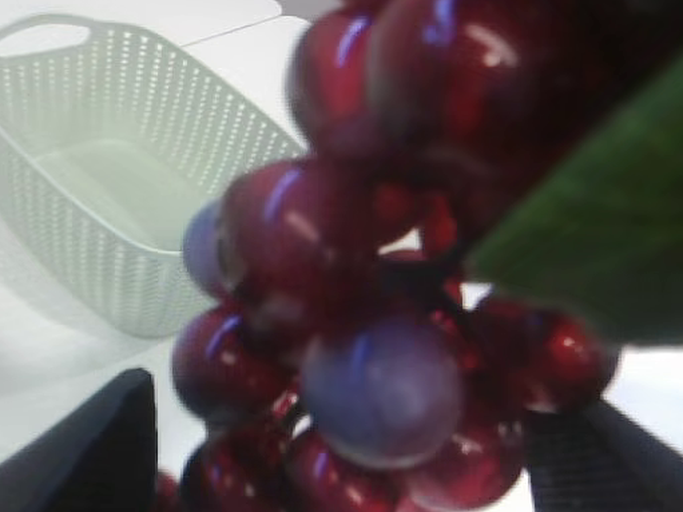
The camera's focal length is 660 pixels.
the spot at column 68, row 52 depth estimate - 44 cm
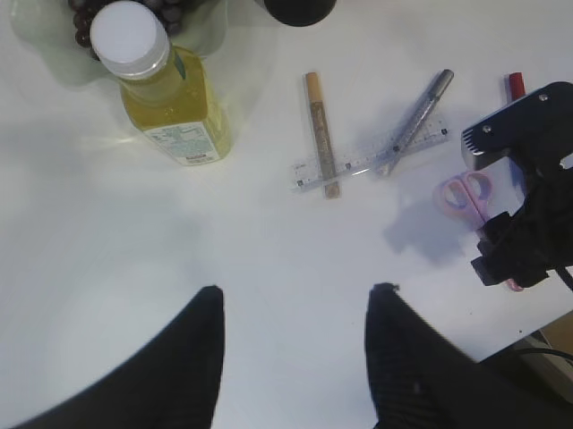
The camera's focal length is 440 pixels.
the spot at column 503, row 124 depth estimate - 27 cm
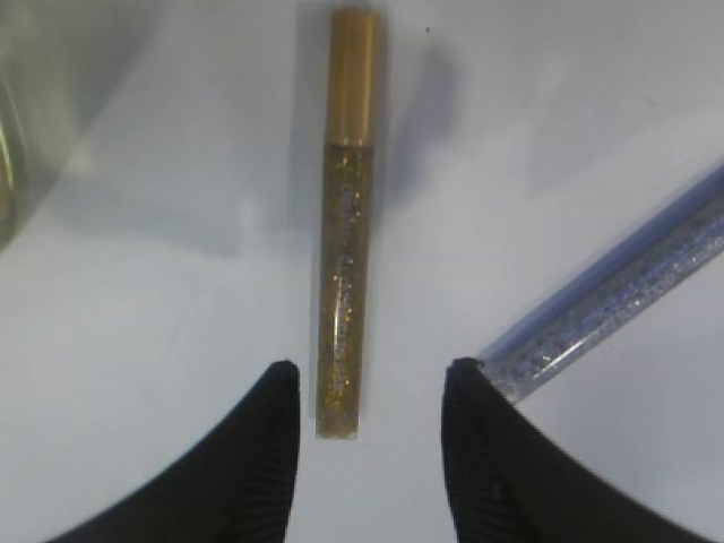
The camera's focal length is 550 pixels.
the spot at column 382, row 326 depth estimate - 18 cm
